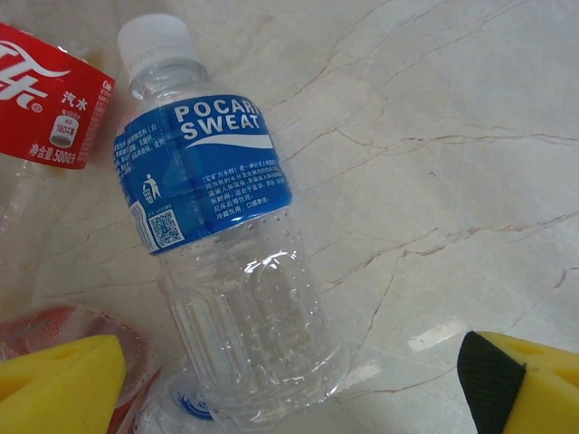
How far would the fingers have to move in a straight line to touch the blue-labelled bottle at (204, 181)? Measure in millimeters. 62mm
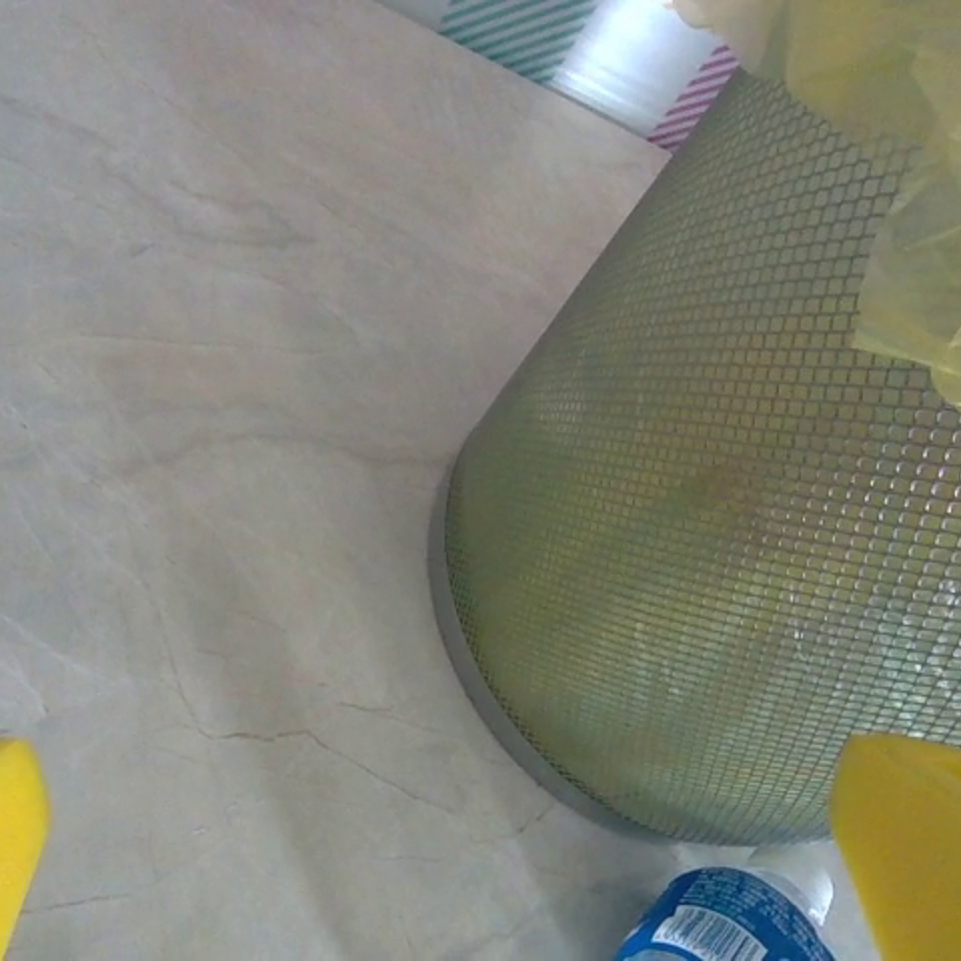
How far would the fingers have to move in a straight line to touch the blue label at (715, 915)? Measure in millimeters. 203mm
